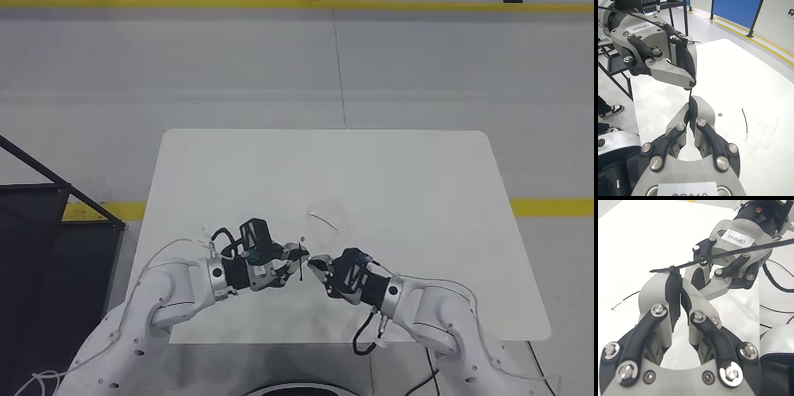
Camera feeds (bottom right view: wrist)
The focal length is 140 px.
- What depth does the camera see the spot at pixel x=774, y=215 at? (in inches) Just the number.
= 6.5
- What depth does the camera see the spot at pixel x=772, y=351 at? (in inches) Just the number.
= 23.5
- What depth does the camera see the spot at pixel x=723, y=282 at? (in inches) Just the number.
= 6.0
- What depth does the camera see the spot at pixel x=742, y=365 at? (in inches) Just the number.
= 3.0
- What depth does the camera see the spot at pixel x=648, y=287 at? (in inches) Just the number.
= 3.4
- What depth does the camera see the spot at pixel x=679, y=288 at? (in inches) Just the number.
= 4.3
